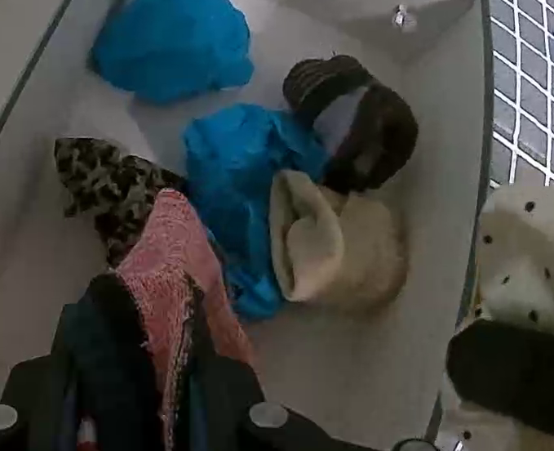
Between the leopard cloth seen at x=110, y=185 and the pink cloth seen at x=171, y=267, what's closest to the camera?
The pink cloth
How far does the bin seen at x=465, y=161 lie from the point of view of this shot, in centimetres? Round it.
24 centimetres
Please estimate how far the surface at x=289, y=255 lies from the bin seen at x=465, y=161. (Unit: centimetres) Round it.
10 centimetres
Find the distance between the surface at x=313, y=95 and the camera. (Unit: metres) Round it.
0.27 metres
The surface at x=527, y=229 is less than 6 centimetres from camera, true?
No
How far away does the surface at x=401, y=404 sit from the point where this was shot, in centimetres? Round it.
21 centimetres
